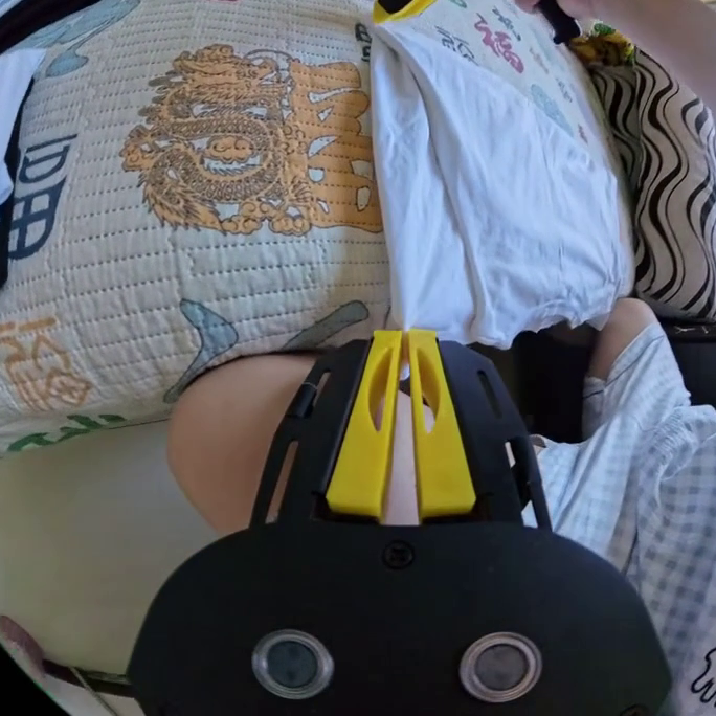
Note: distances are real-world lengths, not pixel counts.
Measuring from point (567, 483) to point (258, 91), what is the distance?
0.43 m

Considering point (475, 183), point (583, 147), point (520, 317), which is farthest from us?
point (583, 147)

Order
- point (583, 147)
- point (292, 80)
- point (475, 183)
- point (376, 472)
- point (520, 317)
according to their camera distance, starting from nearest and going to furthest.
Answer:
point (376, 472)
point (292, 80)
point (475, 183)
point (520, 317)
point (583, 147)

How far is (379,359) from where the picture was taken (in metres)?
0.11

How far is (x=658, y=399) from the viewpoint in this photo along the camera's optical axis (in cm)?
29.9

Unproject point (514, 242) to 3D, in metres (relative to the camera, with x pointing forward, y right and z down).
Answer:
(0.249, 0.154, -0.114)

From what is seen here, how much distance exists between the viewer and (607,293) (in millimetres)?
411

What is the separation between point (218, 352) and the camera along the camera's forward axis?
0.16 metres

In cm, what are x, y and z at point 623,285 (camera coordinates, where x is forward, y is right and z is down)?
(46.8, 59.1, -15.1)

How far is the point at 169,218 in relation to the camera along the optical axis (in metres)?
0.13

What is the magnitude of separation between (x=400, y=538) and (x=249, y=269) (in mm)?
143

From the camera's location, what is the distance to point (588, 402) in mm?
431

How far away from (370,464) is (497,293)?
24.4 cm

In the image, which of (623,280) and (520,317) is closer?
(520,317)

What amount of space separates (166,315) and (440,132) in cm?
25.3

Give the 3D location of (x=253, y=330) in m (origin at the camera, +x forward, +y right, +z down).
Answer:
(0.162, -0.059, -0.015)

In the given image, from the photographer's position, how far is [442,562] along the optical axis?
0.154 feet

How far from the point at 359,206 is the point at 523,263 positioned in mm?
192

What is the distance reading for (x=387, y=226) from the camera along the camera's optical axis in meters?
0.18

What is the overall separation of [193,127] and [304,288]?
128 millimetres

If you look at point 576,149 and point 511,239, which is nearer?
point 511,239

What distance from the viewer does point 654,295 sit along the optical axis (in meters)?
0.50

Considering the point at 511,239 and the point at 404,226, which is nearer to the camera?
the point at 404,226
